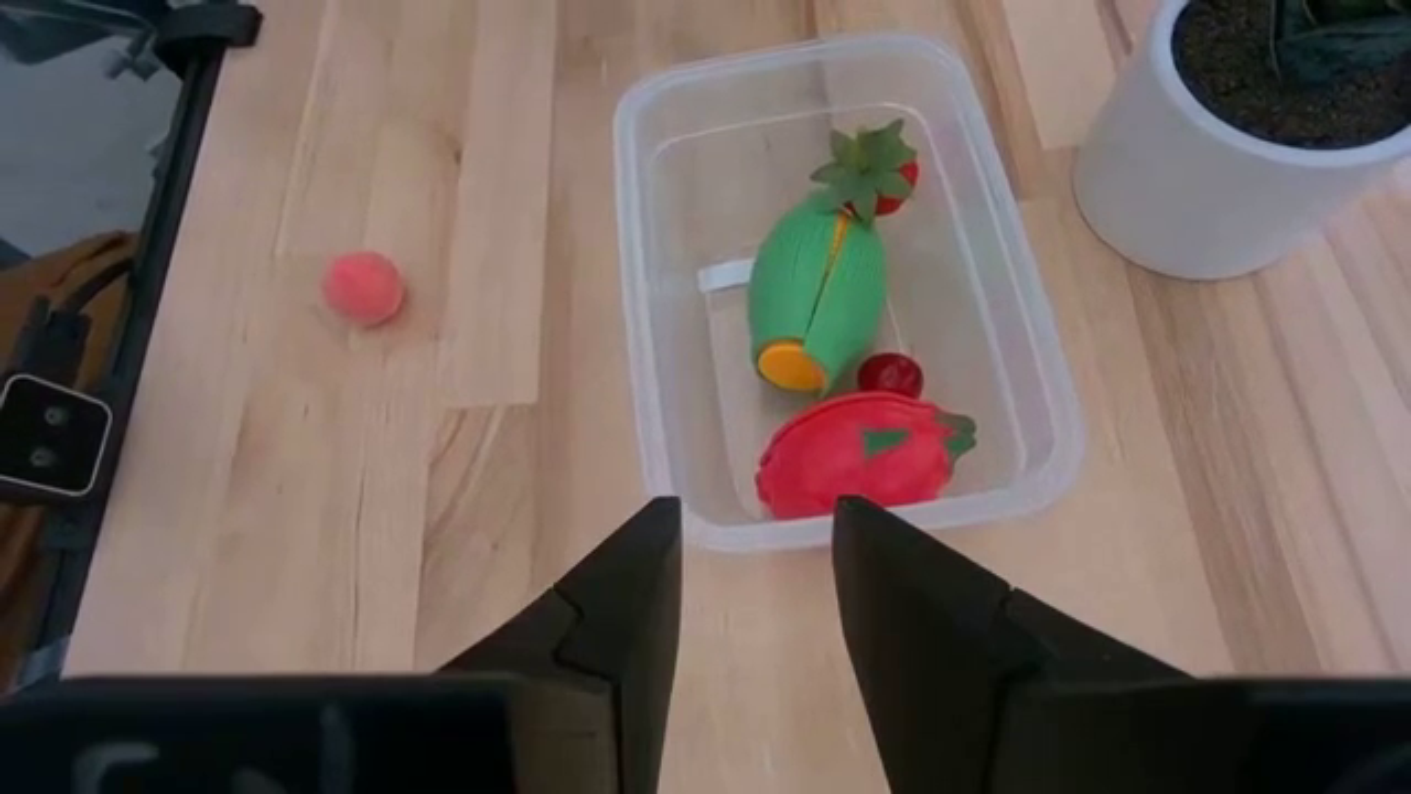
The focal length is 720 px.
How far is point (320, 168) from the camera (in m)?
0.363
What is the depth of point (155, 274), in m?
0.348
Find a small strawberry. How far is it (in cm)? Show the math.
Location: (869, 177)
Edge pixels: (822, 182), (917, 165)
Span in the image = sqrt((917 - 822)^2 + (182 - 165)^2) = 97 px
Real span ≈ 3.6 cm
Depth = focal length * real span / span in the image = 720 * 3.6 / 97 = 26.7 cm
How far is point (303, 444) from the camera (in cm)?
30.9
